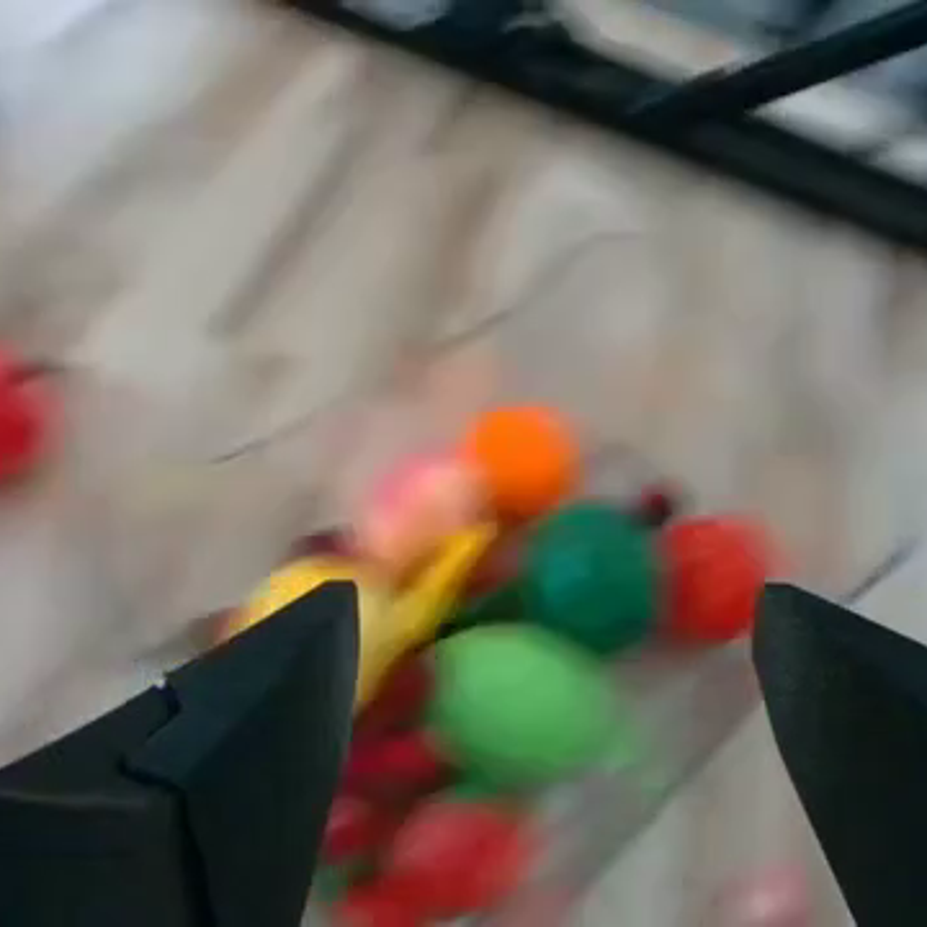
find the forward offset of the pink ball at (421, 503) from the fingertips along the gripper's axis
0.198 meters
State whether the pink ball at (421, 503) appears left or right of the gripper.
left
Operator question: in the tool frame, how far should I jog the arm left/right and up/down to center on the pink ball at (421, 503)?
left by 0.034 meters / down by 0.064 meters
